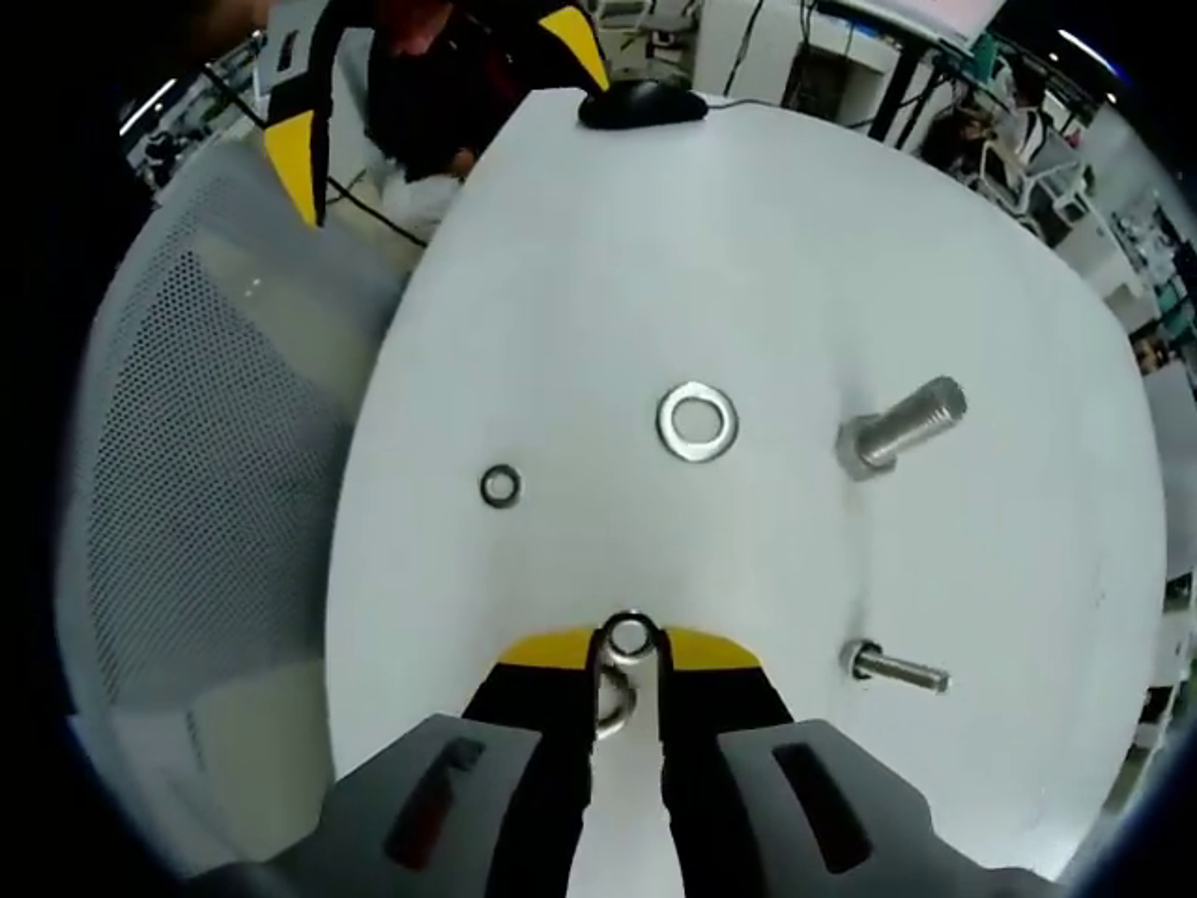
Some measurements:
> i wonder if the small washer at 692,391 is wider than 0.081 m
No
> How far does the large silver hex-headed bolt at 870,444 sit from the small washer at 692,391 (meters)? Number only.
0.081
> Can you tell how far the small washer at 692,391 is from the camera (meters)? Number only.
0.168
